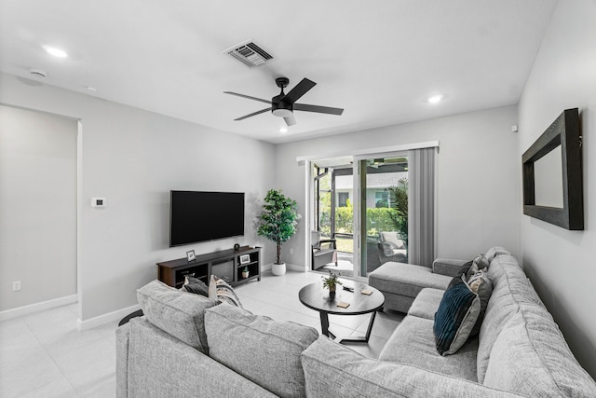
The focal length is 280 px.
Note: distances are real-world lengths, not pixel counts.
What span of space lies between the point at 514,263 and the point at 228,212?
3.83 meters

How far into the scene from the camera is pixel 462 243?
387cm

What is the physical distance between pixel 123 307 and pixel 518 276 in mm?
4129

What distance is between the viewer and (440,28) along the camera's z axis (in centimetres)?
200

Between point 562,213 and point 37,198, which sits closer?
point 562,213

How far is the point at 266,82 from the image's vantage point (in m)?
2.88

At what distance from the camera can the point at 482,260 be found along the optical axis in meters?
2.85

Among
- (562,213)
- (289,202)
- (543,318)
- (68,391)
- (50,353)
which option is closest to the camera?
(543,318)

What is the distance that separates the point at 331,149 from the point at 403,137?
1.29 m

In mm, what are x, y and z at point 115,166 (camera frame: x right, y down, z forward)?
(-2249, -403, 3445)

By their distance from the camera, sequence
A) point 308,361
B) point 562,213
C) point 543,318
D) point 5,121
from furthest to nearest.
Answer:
point 5,121, point 562,213, point 543,318, point 308,361

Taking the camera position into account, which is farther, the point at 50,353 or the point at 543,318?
the point at 50,353

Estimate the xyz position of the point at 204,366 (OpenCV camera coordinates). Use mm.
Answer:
(-392, 702, 1168)

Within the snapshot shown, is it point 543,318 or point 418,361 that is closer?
point 543,318

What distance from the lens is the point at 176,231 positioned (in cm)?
394

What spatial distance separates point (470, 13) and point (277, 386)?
2.41 m

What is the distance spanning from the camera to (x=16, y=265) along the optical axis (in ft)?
11.4

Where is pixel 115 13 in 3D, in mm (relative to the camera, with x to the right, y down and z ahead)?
(-1213, -1228, 1849)

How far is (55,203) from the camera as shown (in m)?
3.81

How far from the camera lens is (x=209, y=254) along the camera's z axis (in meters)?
4.39

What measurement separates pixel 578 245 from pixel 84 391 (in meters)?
3.33

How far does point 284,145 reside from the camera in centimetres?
581

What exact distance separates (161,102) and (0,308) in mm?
3111
